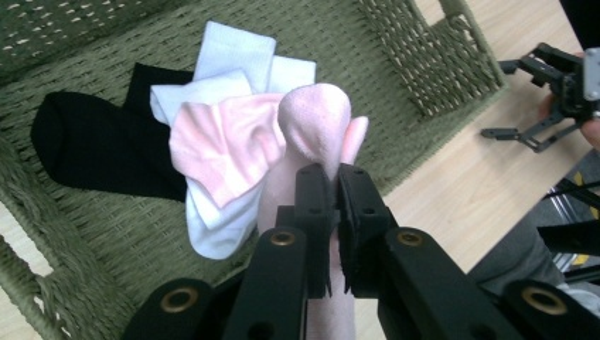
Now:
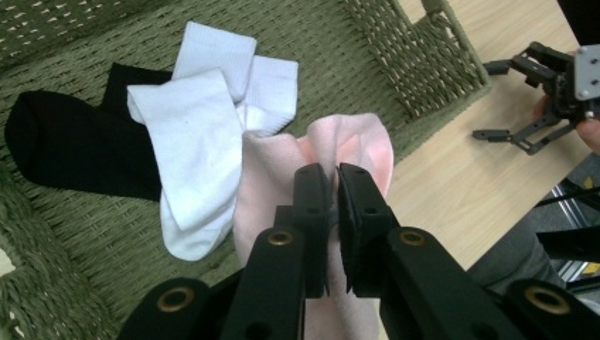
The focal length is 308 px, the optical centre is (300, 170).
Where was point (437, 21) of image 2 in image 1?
[456, 24]
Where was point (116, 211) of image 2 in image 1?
[140, 211]
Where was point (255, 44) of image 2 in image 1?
[274, 44]
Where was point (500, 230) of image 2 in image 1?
[506, 225]
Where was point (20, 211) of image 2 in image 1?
[49, 212]
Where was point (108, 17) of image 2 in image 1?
[128, 17]
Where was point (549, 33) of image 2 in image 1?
[552, 33]
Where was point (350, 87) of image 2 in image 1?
[365, 86]
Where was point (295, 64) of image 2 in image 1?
[312, 64]
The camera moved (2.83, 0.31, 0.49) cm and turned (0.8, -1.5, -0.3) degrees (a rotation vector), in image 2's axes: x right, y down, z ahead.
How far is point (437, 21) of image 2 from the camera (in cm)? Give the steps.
Match in image 1: (456, 24)
Lens distortion: small
Without the rotation = (456, 24) rotated by (-0.8, 1.5, 0.3) degrees = (466, 28)
Disparity in x = 466 - 437 = 29 px
Pixels from centre = 466 - 300 = 166 px
Depth = (focal length × move right - pixels from centre × move ahead) / disparity = (308 × 2.83 - 166 × 0.49) / 29 = (871.64 - 81.34) / 29 = 790.3 / 29 = 27.3 cm
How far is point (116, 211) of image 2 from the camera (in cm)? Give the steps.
Match in image 1: (140, 211)
Lens distortion: small
Without the rotation = (140, 211) rotated by (-0.8, 1.5, 0.3) degrees = (150, 214)
Disparity in x = 150 - 116 = 34 px
Pixels from centre = 150 - 300 = -150 px
Depth = (focal length × move right - pixels from centre × move ahead) / disparity = (308 × 2.83 - (-150) × 0.49) / 34 = (871.64 - (-73.5)) / 34 = 945.14 / 34 = 27.8 cm
